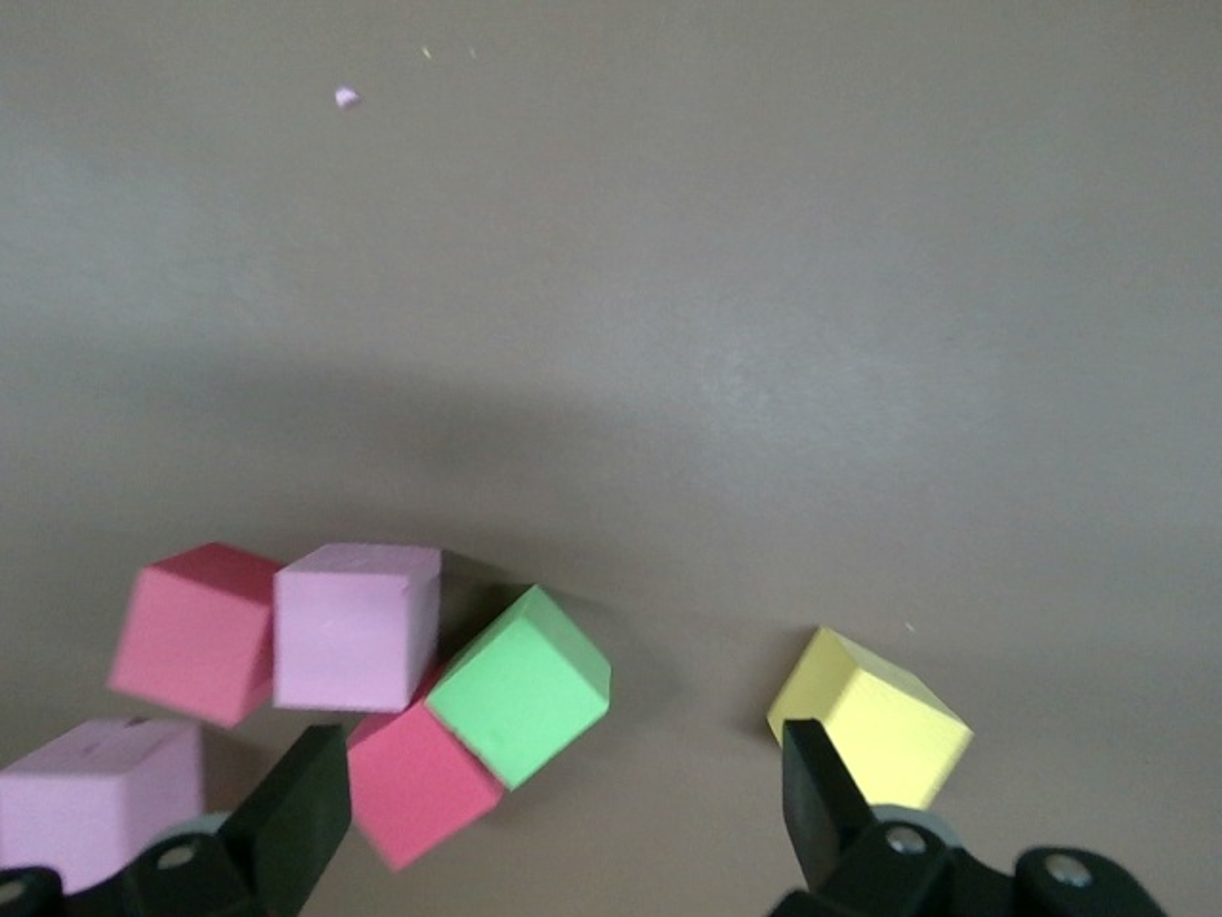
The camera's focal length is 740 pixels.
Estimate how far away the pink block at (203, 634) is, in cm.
34.8
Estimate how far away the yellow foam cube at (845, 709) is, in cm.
33.0
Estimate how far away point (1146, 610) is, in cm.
38.1
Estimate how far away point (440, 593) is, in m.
0.384
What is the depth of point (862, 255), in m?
0.366
